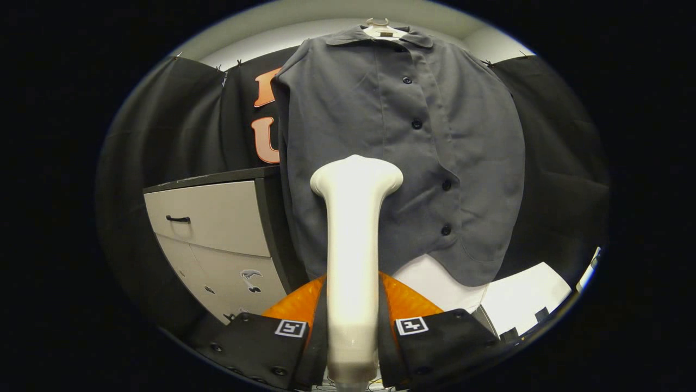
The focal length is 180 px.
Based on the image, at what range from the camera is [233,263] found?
1.013 ft

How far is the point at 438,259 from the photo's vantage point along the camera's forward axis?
0.838 ft

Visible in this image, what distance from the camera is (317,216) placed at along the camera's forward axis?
9.51 inches

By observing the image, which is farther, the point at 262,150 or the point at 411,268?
the point at 262,150

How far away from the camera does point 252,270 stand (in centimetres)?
30.8

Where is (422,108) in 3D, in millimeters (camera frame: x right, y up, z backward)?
(106, 163, -217)

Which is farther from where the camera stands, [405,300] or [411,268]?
[411,268]

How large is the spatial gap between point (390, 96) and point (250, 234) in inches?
13.84

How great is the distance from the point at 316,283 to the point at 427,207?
0.618ft

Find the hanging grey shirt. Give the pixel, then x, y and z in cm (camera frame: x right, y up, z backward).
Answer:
(402, 152), at (7.0, 8.1, -23.3)

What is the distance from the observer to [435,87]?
212 millimetres

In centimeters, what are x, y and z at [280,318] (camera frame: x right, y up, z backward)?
(-3.9, -7.2, -7.1)

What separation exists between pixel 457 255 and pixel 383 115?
11.24 inches

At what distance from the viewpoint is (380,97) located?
0.226 m

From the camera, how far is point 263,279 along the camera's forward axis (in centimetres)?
31.3

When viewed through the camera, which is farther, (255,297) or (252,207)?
(255,297)

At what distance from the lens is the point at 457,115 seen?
0.713 ft

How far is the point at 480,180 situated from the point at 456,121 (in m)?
0.115
